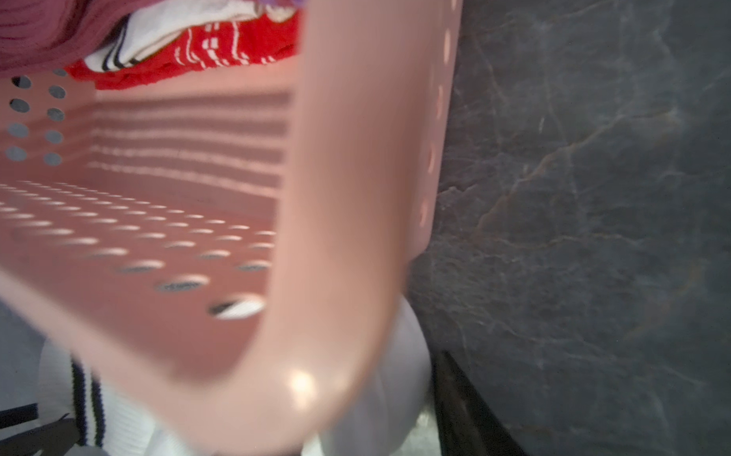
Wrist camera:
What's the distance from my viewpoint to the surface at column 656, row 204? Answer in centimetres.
7.2 cm
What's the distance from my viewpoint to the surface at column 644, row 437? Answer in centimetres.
7.5 cm
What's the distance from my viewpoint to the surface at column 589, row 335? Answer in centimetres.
8.0 cm
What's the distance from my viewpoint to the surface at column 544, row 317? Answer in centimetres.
8.4 cm
